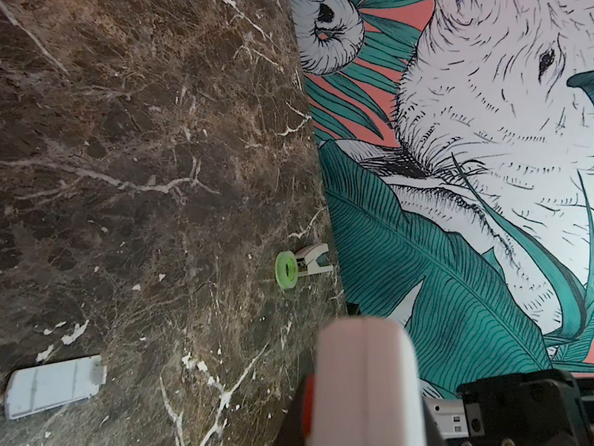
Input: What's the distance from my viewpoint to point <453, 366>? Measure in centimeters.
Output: about 84.4 centimetres
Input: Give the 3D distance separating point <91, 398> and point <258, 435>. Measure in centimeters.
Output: about 23.8 centimetres
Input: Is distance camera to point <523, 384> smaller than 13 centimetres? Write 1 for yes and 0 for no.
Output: 0
